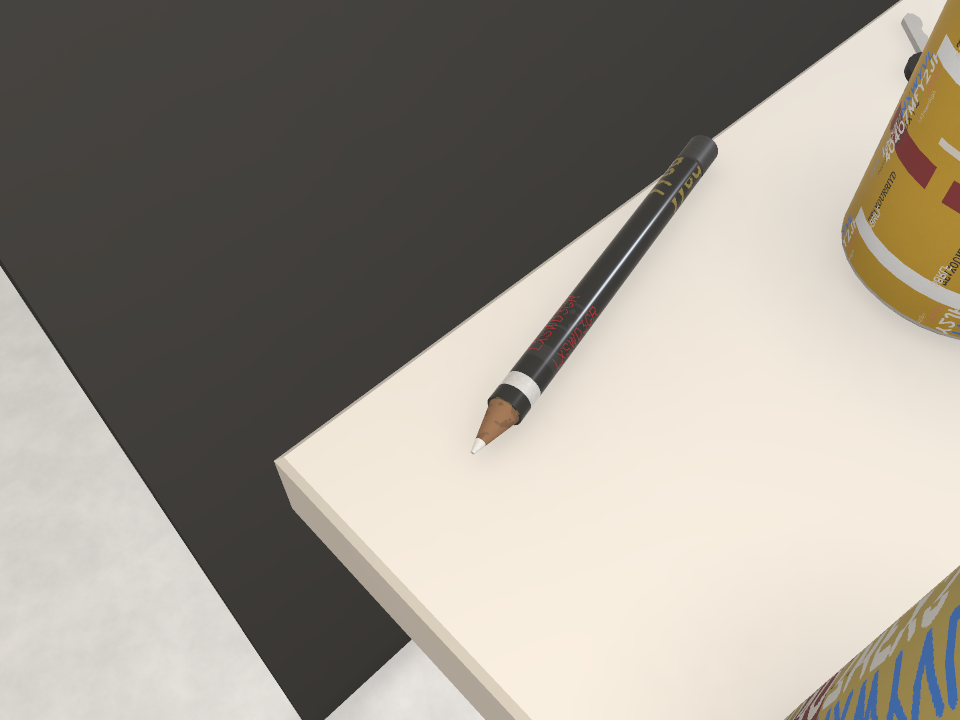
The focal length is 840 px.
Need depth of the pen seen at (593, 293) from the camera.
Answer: roughly 223 mm
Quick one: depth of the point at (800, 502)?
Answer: roughly 197 mm
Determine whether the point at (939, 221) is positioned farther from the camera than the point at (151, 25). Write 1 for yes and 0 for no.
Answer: 0
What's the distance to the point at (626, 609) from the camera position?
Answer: roughly 181 mm
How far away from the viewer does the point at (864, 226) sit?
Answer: roughly 227 mm
